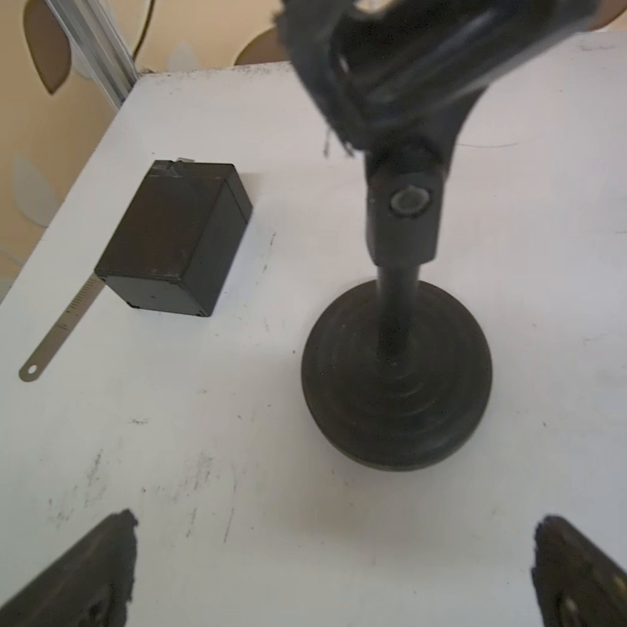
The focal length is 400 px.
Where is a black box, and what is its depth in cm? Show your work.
Pixel: (170, 252)
Edges: (125, 212), (233, 256)
Size in the image = √((233 - 125)² + (256 - 212)²) = 117 px
Physical size ≈ 8.2 cm
Depth = focal length × physical size / size in the image = 400 × 8.2 / 117 = 28.0 cm
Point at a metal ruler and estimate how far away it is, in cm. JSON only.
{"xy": [37, 362], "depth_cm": 29.6}
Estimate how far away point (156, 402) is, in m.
0.261
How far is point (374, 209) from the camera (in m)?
0.118
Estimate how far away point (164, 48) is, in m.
0.480
